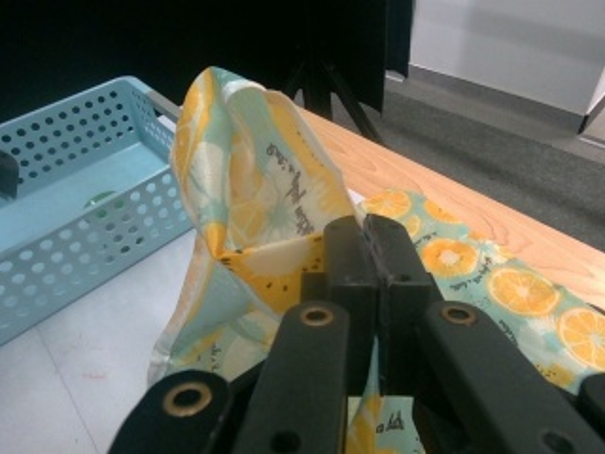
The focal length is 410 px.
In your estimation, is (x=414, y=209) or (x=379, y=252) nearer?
(x=379, y=252)

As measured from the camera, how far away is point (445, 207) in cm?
42.2

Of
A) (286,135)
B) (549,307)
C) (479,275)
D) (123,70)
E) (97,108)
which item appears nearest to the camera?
(286,135)

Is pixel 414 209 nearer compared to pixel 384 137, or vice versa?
pixel 414 209

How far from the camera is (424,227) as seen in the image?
37.4cm

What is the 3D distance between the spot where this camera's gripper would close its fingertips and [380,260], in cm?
2.4

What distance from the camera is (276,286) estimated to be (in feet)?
0.39

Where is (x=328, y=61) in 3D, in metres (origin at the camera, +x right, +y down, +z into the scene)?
(0.092, -0.586, 1.450)

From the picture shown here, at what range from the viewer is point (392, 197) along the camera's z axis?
40.3cm

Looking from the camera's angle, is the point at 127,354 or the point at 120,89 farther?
the point at 120,89

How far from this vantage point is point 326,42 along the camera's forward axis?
1411mm

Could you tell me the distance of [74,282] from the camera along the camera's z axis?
359mm

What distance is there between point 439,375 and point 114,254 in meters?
0.36

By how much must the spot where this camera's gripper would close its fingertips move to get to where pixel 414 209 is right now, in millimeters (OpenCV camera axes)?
(94, -24, 279)

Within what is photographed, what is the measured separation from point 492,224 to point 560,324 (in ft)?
0.44

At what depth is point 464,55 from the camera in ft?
5.31

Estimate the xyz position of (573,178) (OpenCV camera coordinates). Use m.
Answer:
(0.889, -0.158, 1.292)

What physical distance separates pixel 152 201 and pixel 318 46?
124.0 centimetres

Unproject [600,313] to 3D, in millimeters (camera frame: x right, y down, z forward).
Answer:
(241, 70, 318)

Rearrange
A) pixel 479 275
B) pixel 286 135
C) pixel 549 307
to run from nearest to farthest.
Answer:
pixel 286 135, pixel 549 307, pixel 479 275

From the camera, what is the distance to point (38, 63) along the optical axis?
2.964ft

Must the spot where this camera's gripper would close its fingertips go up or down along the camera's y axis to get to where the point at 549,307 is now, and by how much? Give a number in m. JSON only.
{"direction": "down", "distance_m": 0.053}

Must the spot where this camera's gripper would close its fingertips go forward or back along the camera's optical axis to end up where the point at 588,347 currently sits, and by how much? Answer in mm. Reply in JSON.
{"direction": "forward", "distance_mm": 162}

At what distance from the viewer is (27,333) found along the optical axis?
353 mm

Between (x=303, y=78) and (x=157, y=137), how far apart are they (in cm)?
112.7

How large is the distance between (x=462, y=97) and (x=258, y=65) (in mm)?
878

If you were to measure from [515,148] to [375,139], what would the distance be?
503 millimetres
